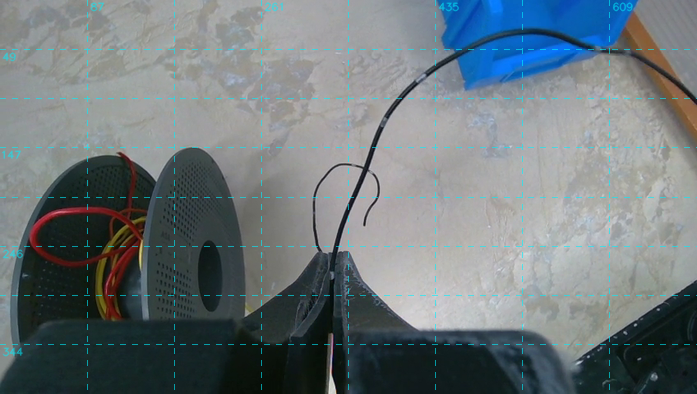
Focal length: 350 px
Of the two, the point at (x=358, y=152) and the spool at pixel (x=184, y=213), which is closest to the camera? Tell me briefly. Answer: Going with the spool at pixel (x=184, y=213).
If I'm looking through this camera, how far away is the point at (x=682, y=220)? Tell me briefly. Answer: The depth is 40.8 cm.
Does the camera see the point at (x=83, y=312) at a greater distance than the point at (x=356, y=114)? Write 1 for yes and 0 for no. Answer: 0
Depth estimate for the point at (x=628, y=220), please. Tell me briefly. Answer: The depth is 40.5 cm.
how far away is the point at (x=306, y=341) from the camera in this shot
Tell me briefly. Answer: It's about 6.4 cm away.
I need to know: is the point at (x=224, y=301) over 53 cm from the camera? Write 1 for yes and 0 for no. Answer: 0
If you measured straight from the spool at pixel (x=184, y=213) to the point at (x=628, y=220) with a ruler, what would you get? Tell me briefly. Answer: Straight line: 46.3 cm.
